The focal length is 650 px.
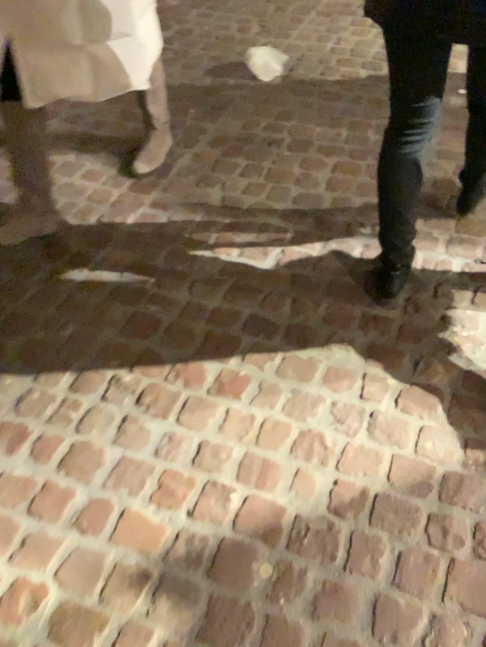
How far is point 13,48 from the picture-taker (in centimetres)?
172

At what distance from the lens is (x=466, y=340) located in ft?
5.59

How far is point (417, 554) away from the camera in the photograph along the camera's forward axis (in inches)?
51.2

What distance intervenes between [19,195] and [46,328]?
44cm

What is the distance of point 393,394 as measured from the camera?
159 centimetres

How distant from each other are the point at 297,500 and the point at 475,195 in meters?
1.04

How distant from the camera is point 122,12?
1758 mm

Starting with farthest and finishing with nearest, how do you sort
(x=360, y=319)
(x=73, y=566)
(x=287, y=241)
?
(x=287, y=241)
(x=360, y=319)
(x=73, y=566)

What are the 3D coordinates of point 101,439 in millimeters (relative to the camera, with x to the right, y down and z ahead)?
(-341, 280, 1558)

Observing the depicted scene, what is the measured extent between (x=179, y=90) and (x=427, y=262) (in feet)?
4.87

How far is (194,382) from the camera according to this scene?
166cm

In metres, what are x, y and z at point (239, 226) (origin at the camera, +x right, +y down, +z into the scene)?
(-0.01, -0.32, 2.13)

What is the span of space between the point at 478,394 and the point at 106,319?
102 centimetres

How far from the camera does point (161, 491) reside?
1443 millimetres

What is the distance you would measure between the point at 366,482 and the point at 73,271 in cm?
111

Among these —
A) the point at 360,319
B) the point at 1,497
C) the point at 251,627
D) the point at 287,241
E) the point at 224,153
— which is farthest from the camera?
the point at 224,153

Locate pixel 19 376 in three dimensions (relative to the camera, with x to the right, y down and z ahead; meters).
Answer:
(-0.59, 0.14, 1.72)

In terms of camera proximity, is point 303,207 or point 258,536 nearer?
point 258,536

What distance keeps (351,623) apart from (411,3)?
4.04 ft

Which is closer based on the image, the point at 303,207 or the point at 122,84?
the point at 122,84

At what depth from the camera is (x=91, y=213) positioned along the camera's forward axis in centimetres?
221

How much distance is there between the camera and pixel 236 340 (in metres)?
1.76

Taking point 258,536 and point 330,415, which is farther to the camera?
point 330,415
